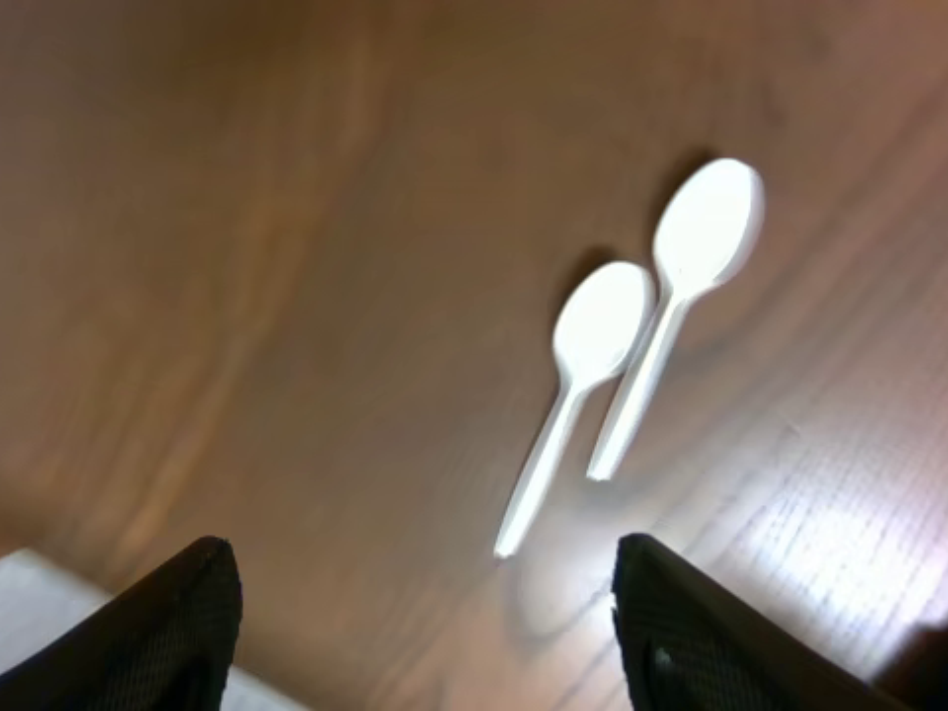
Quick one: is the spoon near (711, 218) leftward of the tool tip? no
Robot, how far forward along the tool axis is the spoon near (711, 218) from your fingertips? 239 millimetres more.
